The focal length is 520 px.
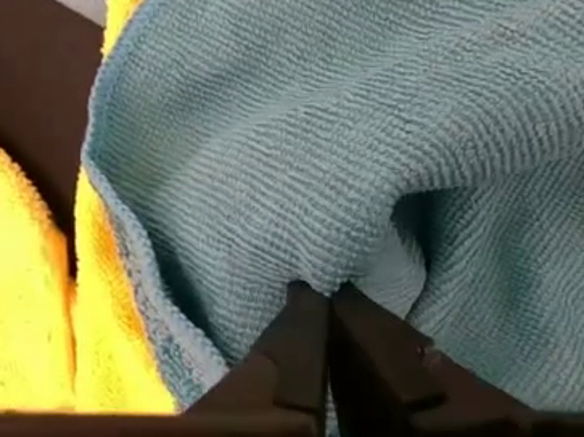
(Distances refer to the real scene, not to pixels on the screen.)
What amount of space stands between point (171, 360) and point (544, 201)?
98 mm

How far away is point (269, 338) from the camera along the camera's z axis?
0.257 feet

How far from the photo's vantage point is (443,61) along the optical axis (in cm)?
10.7

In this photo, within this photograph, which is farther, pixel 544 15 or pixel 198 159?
pixel 198 159

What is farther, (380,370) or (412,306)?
(412,306)

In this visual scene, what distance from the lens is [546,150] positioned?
0.102 metres

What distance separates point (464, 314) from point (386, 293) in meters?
0.026

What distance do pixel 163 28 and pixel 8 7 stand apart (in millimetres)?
108

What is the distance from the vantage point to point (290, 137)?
0.365ft

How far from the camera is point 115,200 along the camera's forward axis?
12.2cm

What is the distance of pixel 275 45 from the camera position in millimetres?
120

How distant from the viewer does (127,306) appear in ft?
0.483

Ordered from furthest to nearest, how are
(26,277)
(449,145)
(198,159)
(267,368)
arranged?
(26,277) > (198,159) > (449,145) > (267,368)

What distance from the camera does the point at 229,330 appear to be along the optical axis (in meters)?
0.116

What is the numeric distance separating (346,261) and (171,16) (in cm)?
7.2

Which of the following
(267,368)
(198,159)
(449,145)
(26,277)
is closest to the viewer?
(267,368)

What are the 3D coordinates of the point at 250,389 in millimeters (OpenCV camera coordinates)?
(-5, 21, 63)

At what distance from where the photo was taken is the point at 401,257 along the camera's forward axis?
114mm

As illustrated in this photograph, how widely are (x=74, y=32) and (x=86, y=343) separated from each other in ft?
0.363

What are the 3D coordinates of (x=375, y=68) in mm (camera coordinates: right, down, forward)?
(18, -32, 112)

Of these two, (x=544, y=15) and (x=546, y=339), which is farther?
(x=546, y=339)

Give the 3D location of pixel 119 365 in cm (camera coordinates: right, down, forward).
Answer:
(-5.3, 4.6, 15.9)

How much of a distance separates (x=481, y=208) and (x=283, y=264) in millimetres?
48
